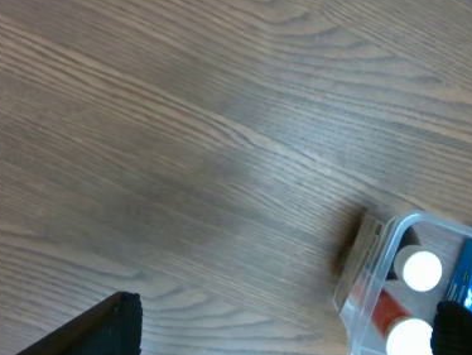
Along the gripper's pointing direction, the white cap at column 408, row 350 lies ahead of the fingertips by 4.7in.
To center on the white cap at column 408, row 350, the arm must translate right.
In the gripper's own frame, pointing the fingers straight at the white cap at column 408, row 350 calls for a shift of 3.2in right and 6.0in down.
